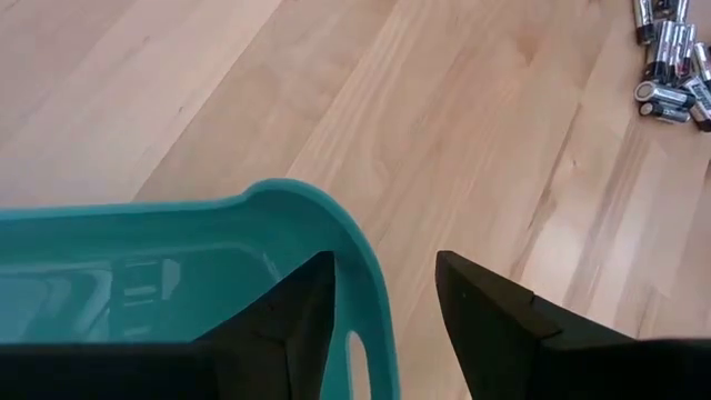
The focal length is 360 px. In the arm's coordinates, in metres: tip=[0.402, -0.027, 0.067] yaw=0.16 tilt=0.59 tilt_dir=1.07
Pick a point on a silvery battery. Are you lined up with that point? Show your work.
Silvery battery: at (694, 85)
Spot straight below the gripper: (325, 257)
Gap right in the image ≈ 0.286 m
Gap up in the image ≈ 0.125 m
Image right, in the arm's axes = (cos(yaw), sin(yaw)) = (cos(0.16), sin(0.16)) = (0.987, 0.159)
Image up, in the arm's axes = (-sin(yaw), cos(yaw)) = (-0.159, 0.987)
Move = gap right · image right + gap up · image up = 0.286 · (0.987, 0.159) + 0.125 · (-0.159, 0.987) = (0.262, 0.169) m
New position = tip + move = (0.402, -0.027) + (0.262, 0.169) = (0.664, 0.142) m
Length of the move = √(0.262² + 0.169²) = 0.312 m
Lined up (within 0.02 m)? 0.312 ≥ 0.02, so no
